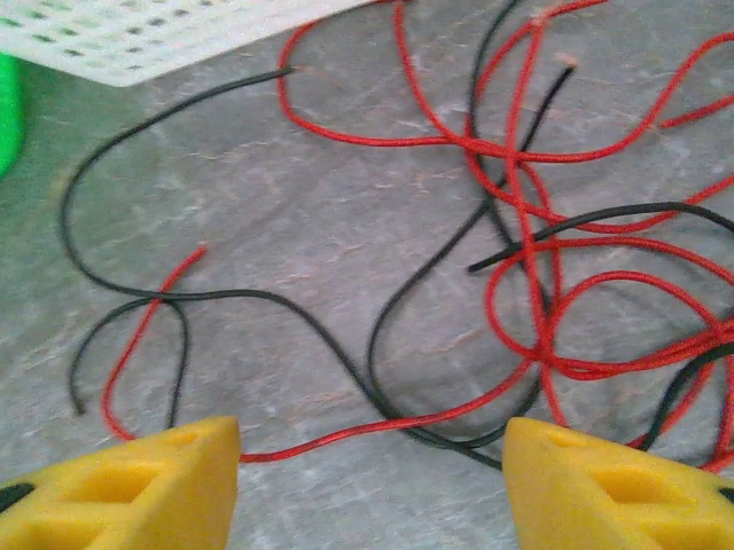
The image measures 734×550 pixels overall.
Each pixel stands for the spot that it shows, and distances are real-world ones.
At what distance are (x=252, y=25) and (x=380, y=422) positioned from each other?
0.182 m

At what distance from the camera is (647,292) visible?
172 millimetres

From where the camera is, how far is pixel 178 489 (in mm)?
66

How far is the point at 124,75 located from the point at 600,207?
0.226 meters

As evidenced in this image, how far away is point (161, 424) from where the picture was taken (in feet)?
0.679

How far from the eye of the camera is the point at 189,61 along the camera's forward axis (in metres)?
0.220

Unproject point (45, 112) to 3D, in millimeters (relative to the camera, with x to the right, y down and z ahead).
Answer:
(-183, -89, 249)

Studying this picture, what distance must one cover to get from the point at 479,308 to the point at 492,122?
8.1 cm

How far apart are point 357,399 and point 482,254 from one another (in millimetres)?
80

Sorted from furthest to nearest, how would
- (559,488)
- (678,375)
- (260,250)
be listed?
(260,250), (678,375), (559,488)

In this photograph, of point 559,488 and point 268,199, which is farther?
point 268,199

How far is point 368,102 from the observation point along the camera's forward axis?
208 millimetres

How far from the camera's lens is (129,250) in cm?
22.4

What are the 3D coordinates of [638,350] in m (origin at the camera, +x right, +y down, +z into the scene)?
(0.102, 0.030, 0.170)

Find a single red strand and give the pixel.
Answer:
(344, 434)

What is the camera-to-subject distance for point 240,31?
205mm

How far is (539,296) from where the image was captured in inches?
6.64

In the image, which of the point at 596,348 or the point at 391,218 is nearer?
the point at 596,348
